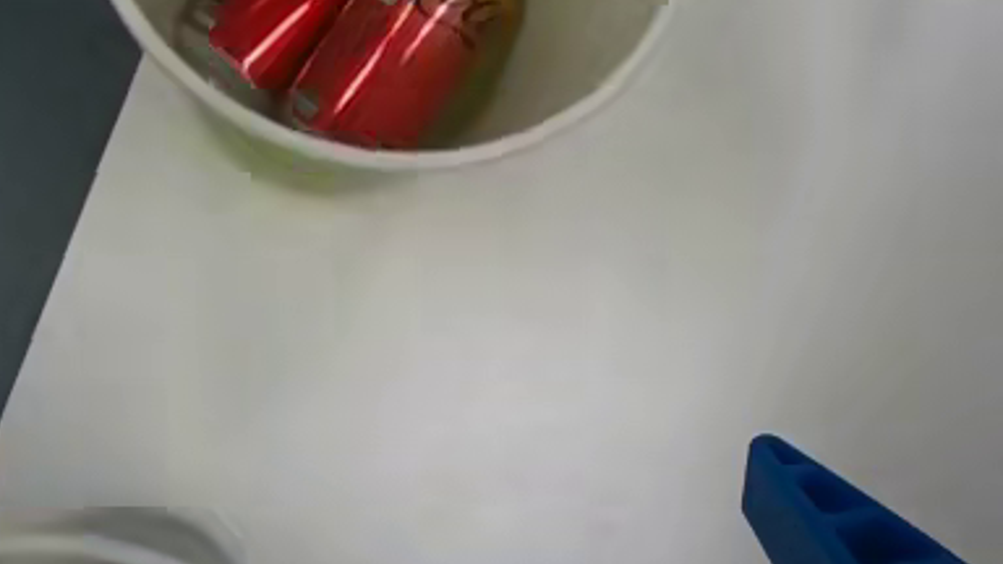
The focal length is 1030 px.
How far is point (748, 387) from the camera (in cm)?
56.5
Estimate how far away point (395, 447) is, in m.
0.535
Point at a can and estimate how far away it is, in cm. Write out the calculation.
Position in the image: (434, 6)
Edge pixels: (351, 1), (465, 85)
Size in pixels = √((465 - 351)² + (85 - 1)²) = 142 px
True size ≈ 6.3 cm
Distance = focal length × true size / size in pixels = 1030 × 6.3 / 142 = 45.7 cm
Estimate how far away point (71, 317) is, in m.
0.526
